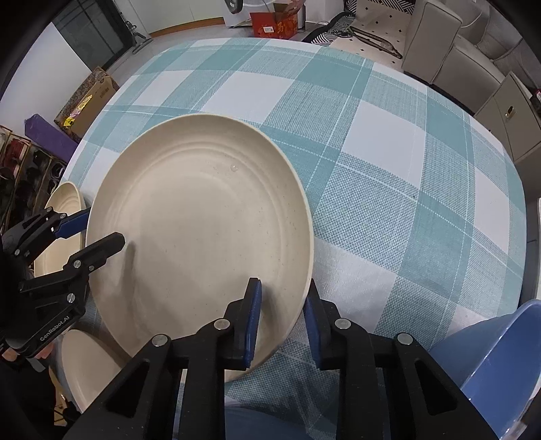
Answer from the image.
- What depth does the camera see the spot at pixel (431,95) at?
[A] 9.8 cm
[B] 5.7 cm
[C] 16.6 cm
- [C]
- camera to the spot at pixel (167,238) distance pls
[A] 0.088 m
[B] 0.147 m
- [B]
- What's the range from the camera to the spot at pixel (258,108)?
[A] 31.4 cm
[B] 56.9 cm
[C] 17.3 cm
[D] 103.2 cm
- [C]
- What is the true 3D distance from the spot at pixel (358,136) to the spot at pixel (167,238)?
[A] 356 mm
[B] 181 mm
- [B]
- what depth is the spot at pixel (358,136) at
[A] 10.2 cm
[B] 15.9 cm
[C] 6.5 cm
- [B]
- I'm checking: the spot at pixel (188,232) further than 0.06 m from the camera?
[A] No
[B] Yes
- [B]
